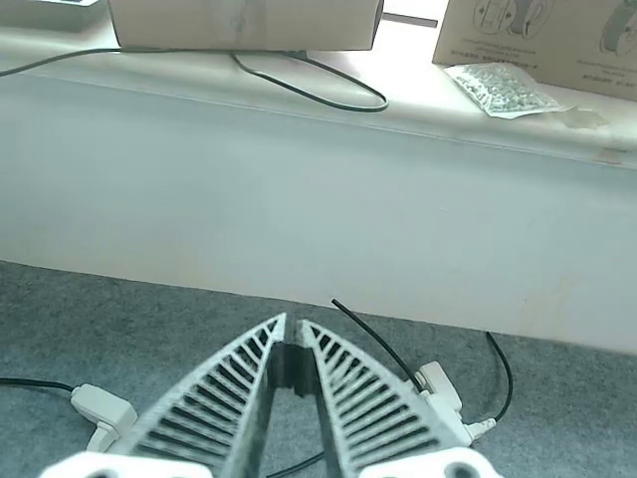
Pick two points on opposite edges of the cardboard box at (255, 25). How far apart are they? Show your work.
Physical span ≈ 17.9 cm
Endpoints: (113, 25), (377, 25)
Span in pixels = 377 - 113 = 264 px
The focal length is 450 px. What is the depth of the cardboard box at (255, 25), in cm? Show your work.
Distance from the camera = focal length · physical span / span in pixels = 450 · 17.9 / 264 = 30.5 cm
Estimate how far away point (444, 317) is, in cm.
50.2
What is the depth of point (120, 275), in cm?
50.7
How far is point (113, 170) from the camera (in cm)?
40.7
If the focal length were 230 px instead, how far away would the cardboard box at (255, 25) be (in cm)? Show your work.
Distance from the camera = focal length · physical span / span in pixels = 230 · 17.9 / 264 = 15.6 cm
